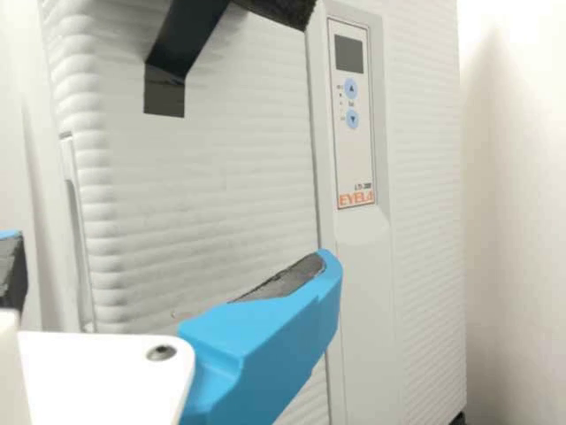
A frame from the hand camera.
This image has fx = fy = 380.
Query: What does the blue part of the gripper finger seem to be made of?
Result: Hard plastic.
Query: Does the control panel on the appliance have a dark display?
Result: Yes, it does.
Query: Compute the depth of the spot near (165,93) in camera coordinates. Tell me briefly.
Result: The spot near (165,93) is at a depth of 16.5 cm.
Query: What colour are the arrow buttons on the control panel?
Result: The arrow buttons are light blue.
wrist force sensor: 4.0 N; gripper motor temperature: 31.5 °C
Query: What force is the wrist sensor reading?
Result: The wrist force sensor reads 4.0 N.
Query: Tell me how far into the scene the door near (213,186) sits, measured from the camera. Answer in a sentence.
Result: By my estimate, the door near (213,186) is 18.0 cm from the camera.
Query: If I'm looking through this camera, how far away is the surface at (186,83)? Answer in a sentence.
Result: In this image, the depth of the surface at (186,83) is roughly 17.0 cm.
